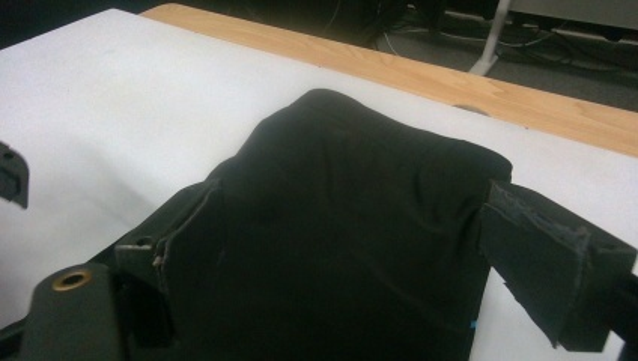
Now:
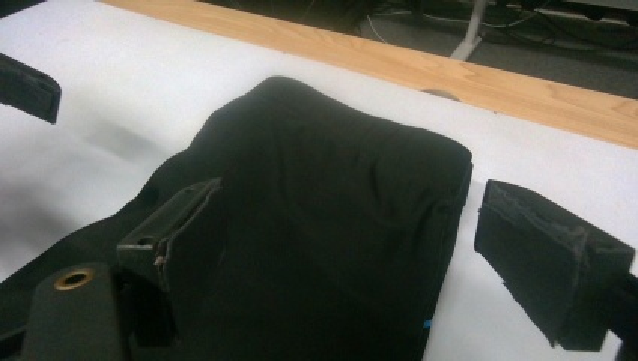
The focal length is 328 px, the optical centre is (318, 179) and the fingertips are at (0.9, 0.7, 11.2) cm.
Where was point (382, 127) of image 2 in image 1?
[425, 138]
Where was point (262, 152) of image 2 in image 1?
[309, 160]
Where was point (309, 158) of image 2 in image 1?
[353, 166]
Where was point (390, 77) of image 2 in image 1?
[421, 92]
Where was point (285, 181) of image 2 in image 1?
[331, 187]
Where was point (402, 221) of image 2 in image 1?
[446, 226]
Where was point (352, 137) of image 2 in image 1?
[396, 147]
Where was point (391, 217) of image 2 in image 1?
[435, 222]
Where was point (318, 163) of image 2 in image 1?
[362, 170]
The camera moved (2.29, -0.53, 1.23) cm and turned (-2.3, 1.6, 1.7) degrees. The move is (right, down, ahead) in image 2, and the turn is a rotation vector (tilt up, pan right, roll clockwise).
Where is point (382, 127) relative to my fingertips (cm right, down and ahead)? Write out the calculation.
Match in image 1: (425, 138)
Lens distortion: small
Corrected for the turn = (425, 138) rotated by (2.3, -1.6, -1.7) degrees = (414, 122)
Disparity in x = 414 - 382 = 32 px
Pixels from centre = 414 - 318 = 96 px
Depth = (focal length * move right - pixels from centre * move ahead) / disparity = (328 * 2.29 - 96 * 1.23) / 32 = (751.12 - 118.08) / 32 = 633.04 / 32 = 19.8 cm
Right of the camera = (x - centre x) * depth / focal length = (382 - 318) * 19.8 / 328 = 3.9 cm
Down from the camera = (y - centre y) * depth / focal length = (127 - 179) * 19.8 / 328 = -3.1 cm
From the fingertips = (right, down, depth) - fingertips = (3.9, -3.1, 19.8) - (0.9, 0.7, 11.2) = (3.0, -3.8, 8.6) cm
Would the fingertips close on that exact spot? no
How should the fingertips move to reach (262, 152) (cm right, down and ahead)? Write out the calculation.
Match in image 1: (309, 160)
Lens distortion: small
Corrected for the turn = (309, 160) rotated by (2.3, -1.6, -1.7) degrees = (299, 147)
Disparity in x = 299 - 262 = 37 px
Pixels from centre = 299 - 318 = -19 px
Depth = (focal length * move right - pixels from centre * move ahead) / disparity = (328 * 2.29 - (-19) * 1.23) / 37 = (751.12 - (-23.37)) / 37 = 774.49 / 37 = 20.9 cm
Right of the camera = (x - centre x) * depth / focal length = (262 - 318) * 20.9 / 328 = -3.6 cm
Down from the camera = (y - centre y) * depth / focal length = (152 - 179) * 20.9 / 328 = -1.7 cm
From the fingertips = (right, down, depth) - fingertips = (-3.6, -1.7, 20.9) - (0.9, 0.7, 11.2) = (-4.5, -2.4, 9.7) cm
Would the fingertips close on that exact spot? no
